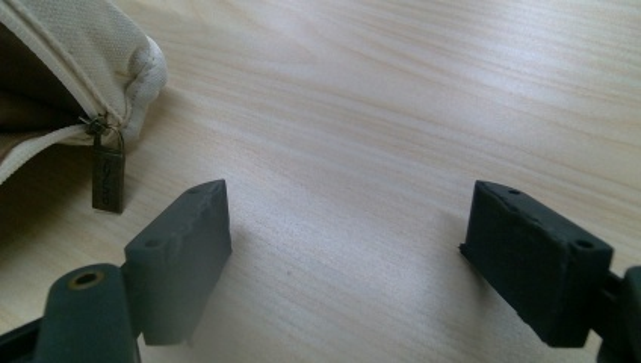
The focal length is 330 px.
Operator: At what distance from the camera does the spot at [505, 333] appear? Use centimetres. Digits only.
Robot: 9.6
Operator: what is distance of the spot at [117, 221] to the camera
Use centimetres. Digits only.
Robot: 11.3
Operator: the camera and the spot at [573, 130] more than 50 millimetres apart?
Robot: Yes
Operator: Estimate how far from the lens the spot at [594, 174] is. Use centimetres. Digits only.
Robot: 12.2
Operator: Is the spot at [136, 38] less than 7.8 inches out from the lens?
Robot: Yes
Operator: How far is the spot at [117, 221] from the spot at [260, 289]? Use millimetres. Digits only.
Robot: 56
